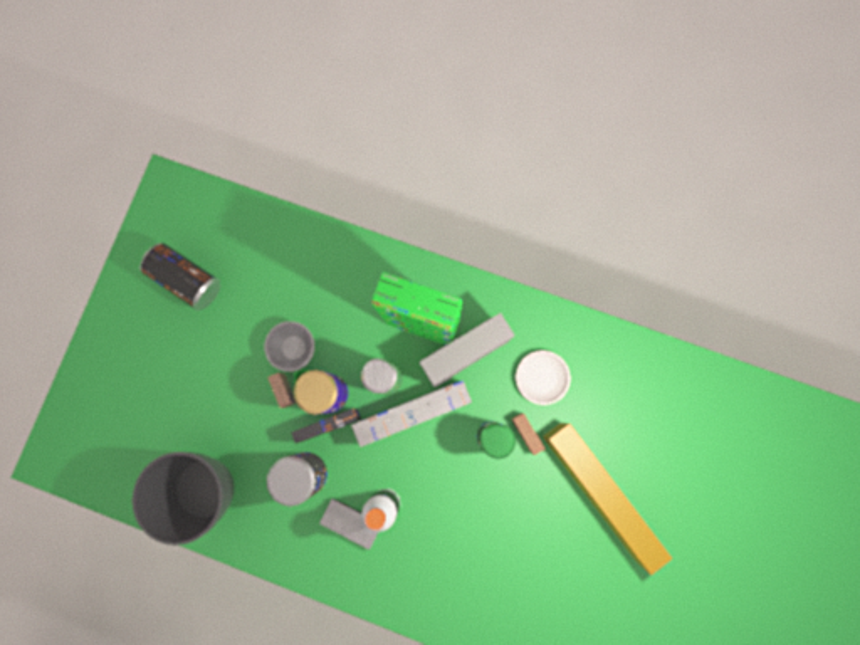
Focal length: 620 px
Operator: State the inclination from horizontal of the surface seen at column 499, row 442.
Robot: 0 deg
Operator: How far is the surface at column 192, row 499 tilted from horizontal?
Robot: 1 deg
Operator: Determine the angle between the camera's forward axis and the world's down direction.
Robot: 8 deg
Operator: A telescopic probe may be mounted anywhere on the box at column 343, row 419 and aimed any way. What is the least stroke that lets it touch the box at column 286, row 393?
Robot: 4.5 centimeters
